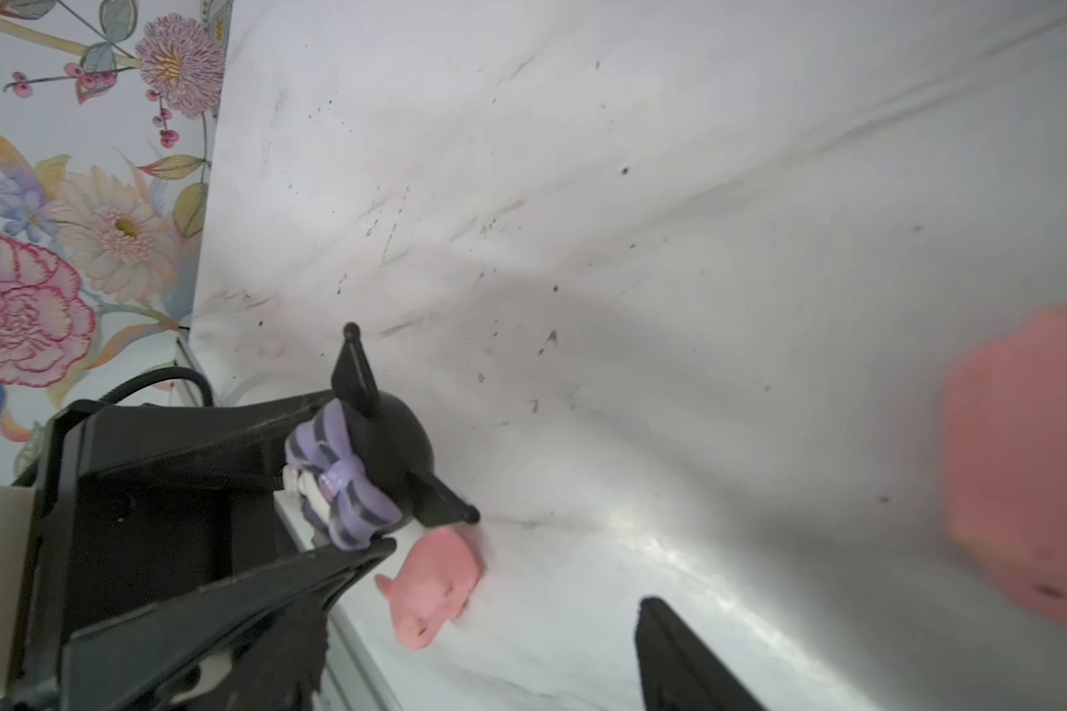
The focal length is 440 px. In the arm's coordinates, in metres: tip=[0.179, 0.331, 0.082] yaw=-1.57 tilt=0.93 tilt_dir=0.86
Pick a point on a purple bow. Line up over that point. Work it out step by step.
Purple bow: pixel (365, 512)
Spot straight below the gripper: (624, 546)
Offset right in the picture ≈ -0.017 m
Offset up in the picture ≈ 0.021 m
Picture right, in the arm's axes = (cos(yaw), sin(yaw)) = (cos(-1.57), sin(-1.57)) = (0.001, -1.000)
Picture up, in the arm's axes = (-sin(yaw), cos(yaw)) = (1.000, 0.001)
Move = offset right * picture right + offset up * picture up = -0.017 * (0.001, -1.000) + 0.021 * (1.000, 0.001) = (0.021, 0.017) m
Target = tip + move = (0.179, 0.331) + (0.021, 0.017) = (0.200, 0.348) m
Distance to move = sqrt(0.021^2 + 0.017^2) = 0.027 m
Lined up before the move (within 0.02 m)? 0.027 >= 0.02, so no
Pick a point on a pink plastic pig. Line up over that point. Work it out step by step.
Pink plastic pig: pixel (440, 572)
Spot straight below the gripper: (624, 546)
Offset right in the picture ≈ -0.065 m
Offset up in the picture ≈ -0.018 m
Picture right, in the arm's axes = (cos(yaw), sin(yaw)) = (cos(-1.57), sin(-1.57)) = (0.001, -1.000)
Picture up, in the arm's axes = (-sin(yaw), cos(yaw)) = (1.000, 0.001)
Move = offset right * picture right + offset up * picture up = -0.065 * (0.001, -1.000) + (-0.018) * (1.000, 0.001) = (-0.018, 0.065) m
Target = tip + move = (0.179, 0.331) + (-0.018, 0.065) = (0.161, 0.396) m
Distance to move = sqrt((-0.018)^2 + 0.065^2) = 0.067 m
Lined up before the move (within 0.02 m)? 0.067 >= 0.02, so no
